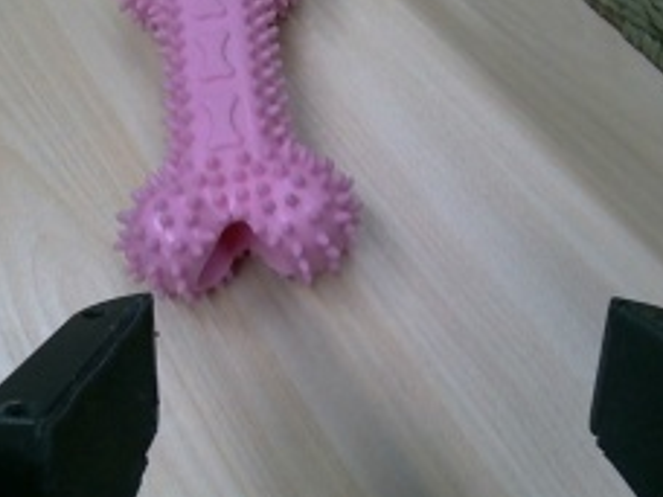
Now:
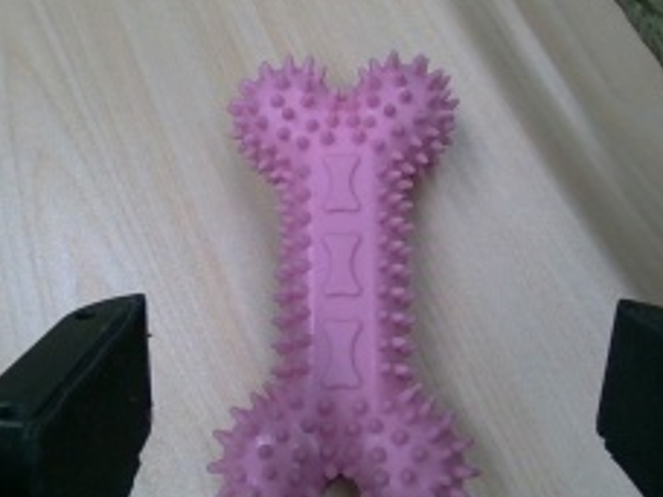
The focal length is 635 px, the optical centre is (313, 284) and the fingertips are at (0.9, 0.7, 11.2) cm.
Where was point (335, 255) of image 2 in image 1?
[208, 48]
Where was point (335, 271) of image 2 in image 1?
[209, 59]
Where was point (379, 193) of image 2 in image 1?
[242, 2]
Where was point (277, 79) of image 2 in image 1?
out of view
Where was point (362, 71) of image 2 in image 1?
out of view
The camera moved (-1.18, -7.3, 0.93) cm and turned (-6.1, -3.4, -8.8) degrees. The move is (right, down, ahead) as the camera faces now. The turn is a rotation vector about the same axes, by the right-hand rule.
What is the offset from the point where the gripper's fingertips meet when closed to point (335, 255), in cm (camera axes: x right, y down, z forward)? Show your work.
In image 1: (208, 48)
Lens distortion: small
With the camera's turn undone = (208, 48) rotated by (6.1, 3.4, 8.8) degrees = (286, -42)
Parallax in y = -42 - 255 = -297 px
Pixels from centre = -42 - 284 = -326 px
Depth = (focal length * move down - pixels from centre * move ahead) / parallax = (635 * (-7.3) - (-326) * 0.93) / (-297) = (-4635.5 - (-303.18)) / (-297) = -4332.32 / (-297) = 14.6 cm
Right of the camera = (x - centre x) * depth / focal length = (335 - 313) * 14.6 / 635 = 0.5 cm
Down from the camera = (y - centre y) * depth / focal length = (255 - 284) * 14.6 / 635 = -0.7 cm
From the fingertips = (right, down, depth) - fingertips = (0.5, -0.7, 14.6) - (0.9, 0.7, 11.2) = (-0.4, -1.4, 3.4) cm
Between the fingers? no
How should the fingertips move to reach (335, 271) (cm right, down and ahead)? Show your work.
In image 1: (209, 59)
Lens distortion: small
With the camera's turn undone = (209, 59) rotated by (6.1, 3.4, 8.8) degrees = (286, -30)
Parallax in y = -30 - 271 = -301 px
Pixels from centre = -30 - 284 = -314 px
Depth = (focal length * move down - pixels from centre * move ahead) / parallax = (635 * (-7.3) - (-314) * 0.93) / (-301) = (-4635.5 - (-292.02)) / (-301) = -4343.48 / (-301) = 14.4 cm
Right of the camera = (x - centre x) * depth / focal length = (335 - 313) * 14.4 / 635 = 0.5 cm
Down from the camera = (y - centre y) * depth / focal length = (271 - 284) * 14.4 / 635 = -0.3 cm
From the fingertips = (right, down, depth) - fingertips = (0.5, -0.3, 14.4) - (0.9, 0.7, 11.2) = (-0.4, -1.0, 3.2) cm
Between the fingers? no
